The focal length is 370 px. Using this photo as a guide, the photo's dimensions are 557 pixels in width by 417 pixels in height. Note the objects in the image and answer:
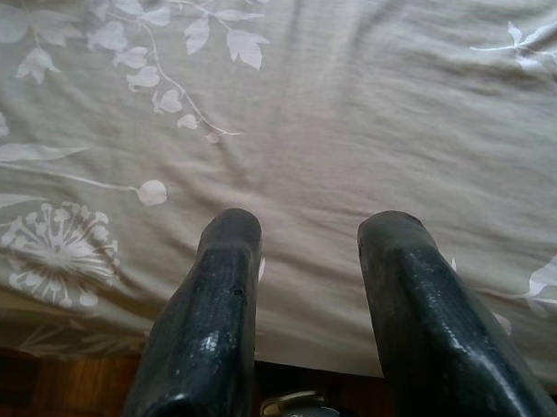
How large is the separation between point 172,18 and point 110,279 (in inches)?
8.70

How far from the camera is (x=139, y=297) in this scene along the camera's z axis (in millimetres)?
270

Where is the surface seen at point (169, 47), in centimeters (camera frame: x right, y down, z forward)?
(-9.1, -13.4, 30.8)

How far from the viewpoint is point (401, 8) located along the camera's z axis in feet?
1.087

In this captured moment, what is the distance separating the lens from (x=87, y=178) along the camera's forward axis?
278 millimetres

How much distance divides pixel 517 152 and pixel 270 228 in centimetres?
21.2

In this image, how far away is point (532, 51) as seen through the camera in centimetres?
32.5

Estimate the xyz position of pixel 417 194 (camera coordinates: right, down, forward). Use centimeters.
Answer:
(10.8, -1.1, 28.5)

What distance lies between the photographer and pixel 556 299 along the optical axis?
26.9 centimetres

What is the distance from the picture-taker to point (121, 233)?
0.890 feet

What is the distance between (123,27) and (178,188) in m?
0.150

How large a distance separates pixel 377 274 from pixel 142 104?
266mm

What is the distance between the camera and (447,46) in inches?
12.70

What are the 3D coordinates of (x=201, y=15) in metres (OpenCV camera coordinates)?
(-0.067, -0.167, 0.317)

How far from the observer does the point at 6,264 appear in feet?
0.879

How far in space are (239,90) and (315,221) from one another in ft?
0.408

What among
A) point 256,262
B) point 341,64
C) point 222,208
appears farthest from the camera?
point 341,64

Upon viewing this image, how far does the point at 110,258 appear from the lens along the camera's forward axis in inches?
10.58

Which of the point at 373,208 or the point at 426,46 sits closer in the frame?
the point at 373,208

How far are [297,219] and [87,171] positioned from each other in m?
0.162

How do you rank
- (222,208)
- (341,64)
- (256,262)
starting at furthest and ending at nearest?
(341,64)
(222,208)
(256,262)

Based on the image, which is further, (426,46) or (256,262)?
(426,46)

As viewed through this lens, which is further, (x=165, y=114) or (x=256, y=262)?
(x=165, y=114)
